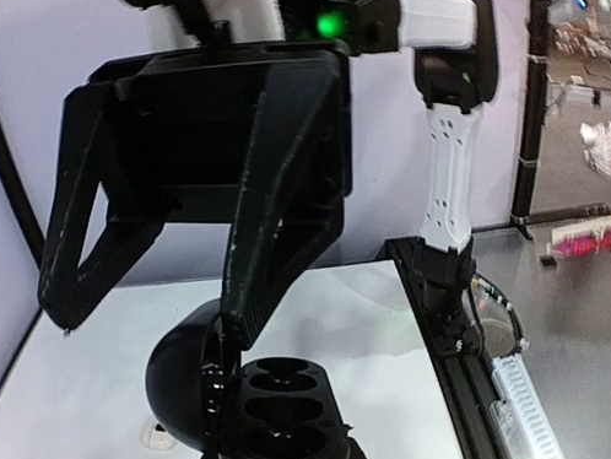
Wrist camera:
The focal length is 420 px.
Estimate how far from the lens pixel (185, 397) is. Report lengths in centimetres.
8.2 cm.
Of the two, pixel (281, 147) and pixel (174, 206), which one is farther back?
Pixel (174, 206), I'd say.
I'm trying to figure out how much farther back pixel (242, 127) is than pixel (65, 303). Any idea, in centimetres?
3.4 cm farther.
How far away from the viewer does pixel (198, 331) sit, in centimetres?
Roughly 8.9 cm.
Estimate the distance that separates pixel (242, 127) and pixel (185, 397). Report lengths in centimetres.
My estimate is 9.0 cm.
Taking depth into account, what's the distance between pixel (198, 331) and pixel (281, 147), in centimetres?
Best guess: 5.0 cm.
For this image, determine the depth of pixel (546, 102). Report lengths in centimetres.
About 66.8 cm.
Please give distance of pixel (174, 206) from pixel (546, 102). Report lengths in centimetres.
Roughly 74.4 cm in a straight line.
